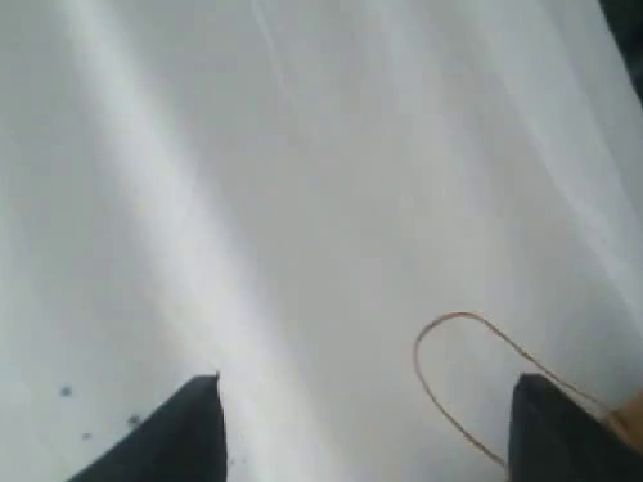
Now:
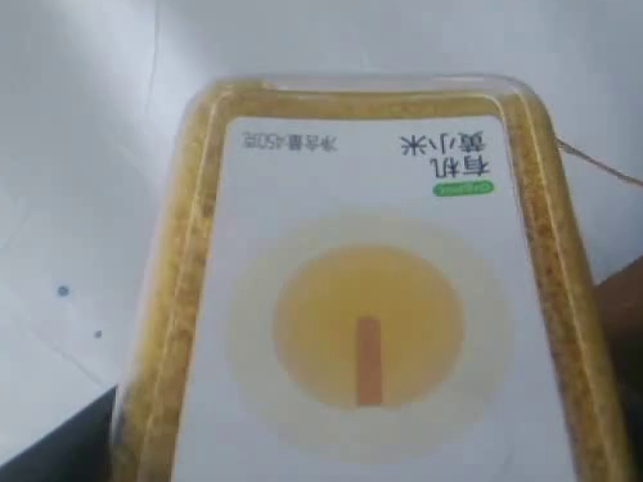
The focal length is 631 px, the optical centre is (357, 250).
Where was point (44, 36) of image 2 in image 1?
[107, 177]
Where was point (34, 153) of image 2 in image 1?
[70, 267]
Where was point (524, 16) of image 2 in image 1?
[476, 224]
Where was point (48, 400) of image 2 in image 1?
out of view
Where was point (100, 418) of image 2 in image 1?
on the gripper
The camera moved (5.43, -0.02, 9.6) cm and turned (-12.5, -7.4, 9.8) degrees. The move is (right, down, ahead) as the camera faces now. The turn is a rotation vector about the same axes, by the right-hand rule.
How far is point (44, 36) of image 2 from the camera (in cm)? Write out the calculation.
In image 1: (107, 177)
Lens distortion: small
With the camera's turn undone = (107, 177) rotated by (12.5, 7.4, -9.8) degrees = (168, 76)
Shift in x = 168 − 44 = 124 px
Pixels from centre = 168 − 357 = -189 px
Depth = (focal length × move right − pixels from centre × move ahead) / shift = (631 × 5.43 − (-189) × 9.6) / 124 = (3426.33 − (-1814.4)) / 124 = 5240.73 / 124 = 42.3 cm
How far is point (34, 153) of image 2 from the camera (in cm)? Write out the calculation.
In image 1: (70, 267)
Lens distortion: small
With the camera's turn undone = (70, 267) rotated by (12.5, 7.4, -9.8) degrees = (156, 171)
Shift in x = 156 − 34 = 122 px
Pixels from centre = 156 − 357 = -201 px
Depth = (focal length × move right − pixels from centre × move ahead) / shift = (631 × 5.43 − (-201) × 9.6) / 122 = (3426.33 − (-1929.6)) / 122 = 5355.93 / 122 = 43.9 cm
